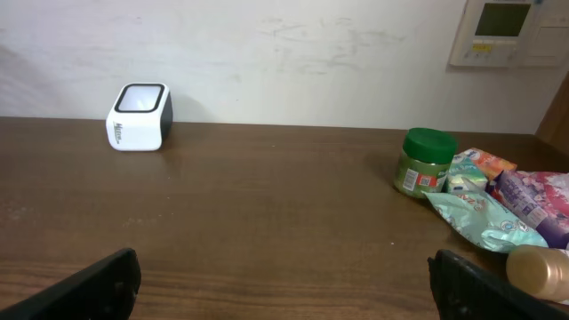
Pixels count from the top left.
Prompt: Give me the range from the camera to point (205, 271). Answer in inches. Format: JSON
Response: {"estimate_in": 11.6}

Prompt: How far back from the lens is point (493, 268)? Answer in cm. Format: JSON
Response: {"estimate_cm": 30.6}

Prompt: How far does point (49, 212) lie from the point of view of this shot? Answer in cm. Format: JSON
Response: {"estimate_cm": 36.4}

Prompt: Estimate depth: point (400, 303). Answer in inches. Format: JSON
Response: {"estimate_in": 10.6}

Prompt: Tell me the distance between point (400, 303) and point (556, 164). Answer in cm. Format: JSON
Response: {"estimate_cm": 47.5}

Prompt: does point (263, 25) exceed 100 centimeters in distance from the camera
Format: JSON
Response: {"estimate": false}

